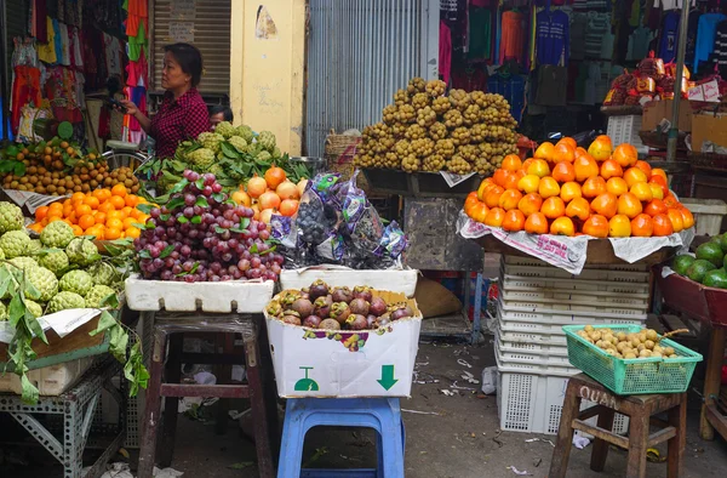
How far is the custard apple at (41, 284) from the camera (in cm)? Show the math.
Edge pixels: (27, 268), (49, 300)
Actual size ≈ 15.8 cm
Size in the image = √((49 − 27)² + (300 − 268)²) = 39 px
Focal length ≈ 720 px
Distance from the camera = focal length × actual size ÷ size in the image = 720 × 15.8 ÷ 39 = 291.7 cm
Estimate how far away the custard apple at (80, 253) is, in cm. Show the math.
Edge pixels: (65, 251), (98, 251)
Actual size ≈ 15.1 cm
Size in the image = 98 − 65 = 33 px
Distance from the camera = focal length × actual size ÷ size in the image = 720 × 15.1 ÷ 33 = 329.5 cm
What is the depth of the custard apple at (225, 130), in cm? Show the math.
Edge pixels: (213, 130), (235, 130)
Actual size ≈ 13.8 cm
Size in the image = 235 − 213 = 22 px
Distance from the camera = focal length × actual size ÷ size in the image = 720 × 13.8 ÷ 22 = 451.6 cm
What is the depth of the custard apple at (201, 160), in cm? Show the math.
Edge pixels: (188, 157), (215, 157)
Actual size ≈ 15.6 cm
Size in the image = 215 − 188 = 27 px
Distance from the camera = focal length × actual size ÷ size in the image = 720 × 15.6 ÷ 27 = 416.0 cm
